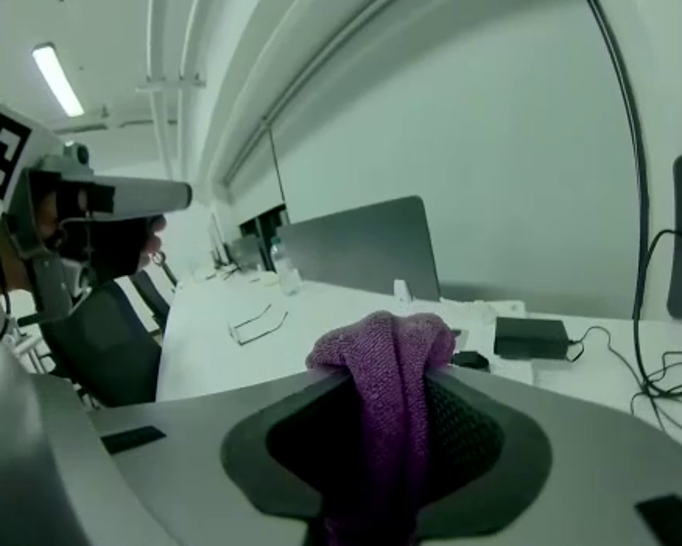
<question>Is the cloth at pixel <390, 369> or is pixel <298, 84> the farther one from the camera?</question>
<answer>pixel <298, 84></answer>
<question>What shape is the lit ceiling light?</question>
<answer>A long, narrow rectangle.</answer>
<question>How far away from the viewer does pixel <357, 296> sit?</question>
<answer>691 millimeters</answer>
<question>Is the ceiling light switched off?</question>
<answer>No, it is lit.</answer>
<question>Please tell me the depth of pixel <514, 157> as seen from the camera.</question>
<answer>447 millimeters</answer>
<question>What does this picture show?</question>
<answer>A gripper holds a purple cloth in front of a long white desk with glasses, a bottle, a dark divider panel and some cables, while another hand-held device is visible on the left.</answer>
